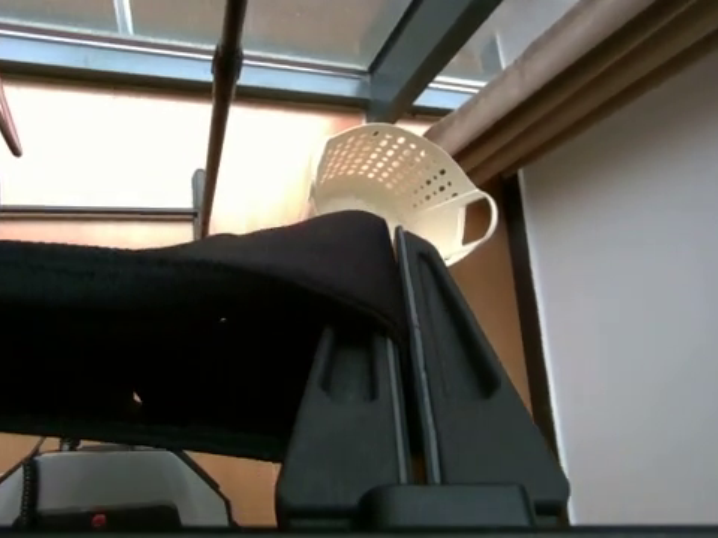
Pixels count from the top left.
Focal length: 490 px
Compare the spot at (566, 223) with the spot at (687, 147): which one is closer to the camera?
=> The spot at (687, 147).
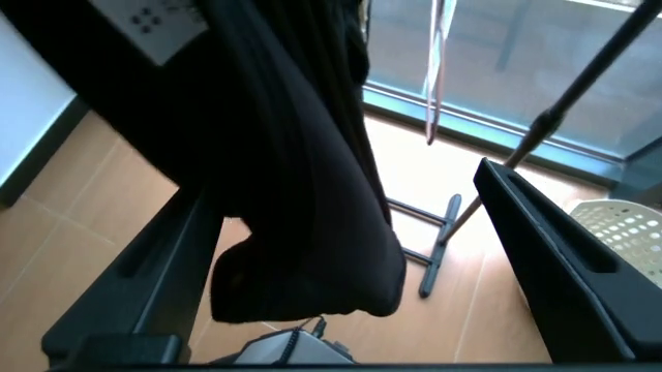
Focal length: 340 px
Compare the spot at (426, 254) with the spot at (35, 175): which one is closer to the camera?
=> The spot at (426, 254).
